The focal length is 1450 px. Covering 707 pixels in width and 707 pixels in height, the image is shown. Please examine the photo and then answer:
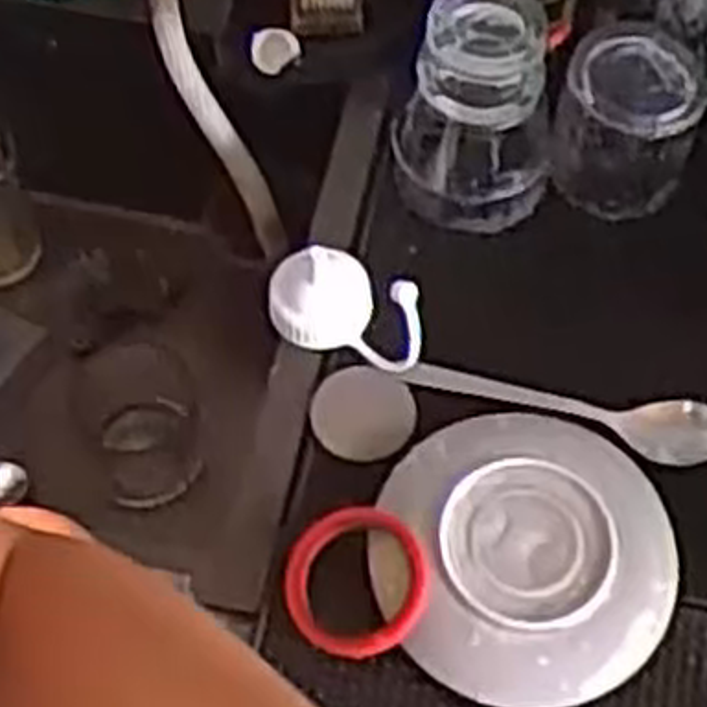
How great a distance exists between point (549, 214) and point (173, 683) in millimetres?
537

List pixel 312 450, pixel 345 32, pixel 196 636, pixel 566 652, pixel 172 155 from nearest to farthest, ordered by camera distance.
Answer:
pixel 196 636 → pixel 566 652 → pixel 312 450 → pixel 345 32 → pixel 172 155

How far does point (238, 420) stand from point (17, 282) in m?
0.213

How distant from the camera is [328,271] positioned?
846 mm

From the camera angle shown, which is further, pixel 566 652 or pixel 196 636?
pixel 566 652

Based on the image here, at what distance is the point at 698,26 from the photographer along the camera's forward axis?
82.2 cm

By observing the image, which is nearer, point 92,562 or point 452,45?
point 92,562

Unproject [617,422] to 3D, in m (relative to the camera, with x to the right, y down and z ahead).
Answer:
(0.148, 0.038, 0.817)

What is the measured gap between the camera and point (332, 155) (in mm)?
961

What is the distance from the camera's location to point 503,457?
79.3cm

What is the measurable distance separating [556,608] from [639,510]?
0.087 m

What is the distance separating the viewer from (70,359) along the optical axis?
106.5 centimetres

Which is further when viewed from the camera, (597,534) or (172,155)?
(172,155)

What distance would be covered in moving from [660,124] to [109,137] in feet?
1.447

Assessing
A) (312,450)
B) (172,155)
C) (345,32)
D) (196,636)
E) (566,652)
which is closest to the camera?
(196,636)

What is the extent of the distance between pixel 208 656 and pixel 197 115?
589 millimetres

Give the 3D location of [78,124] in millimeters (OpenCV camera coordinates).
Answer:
(-206, -172, 1082)

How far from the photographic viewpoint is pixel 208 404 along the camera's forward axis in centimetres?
104.6

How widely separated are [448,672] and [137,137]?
508 millimetres

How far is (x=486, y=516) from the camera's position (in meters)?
0.768

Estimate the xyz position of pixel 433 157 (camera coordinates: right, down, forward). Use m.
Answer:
(0.051, -0.124, 0.912)

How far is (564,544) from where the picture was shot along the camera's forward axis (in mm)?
754

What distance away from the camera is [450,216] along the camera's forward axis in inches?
34.92
